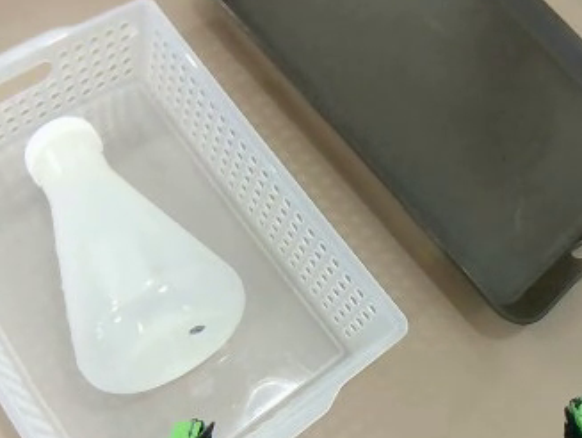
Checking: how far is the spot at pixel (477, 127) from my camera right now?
approx. 0.525 m

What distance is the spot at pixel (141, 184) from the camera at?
approx. 0.450 m

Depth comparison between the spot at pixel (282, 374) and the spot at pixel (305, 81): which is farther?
the spot at pixel (305, 81)

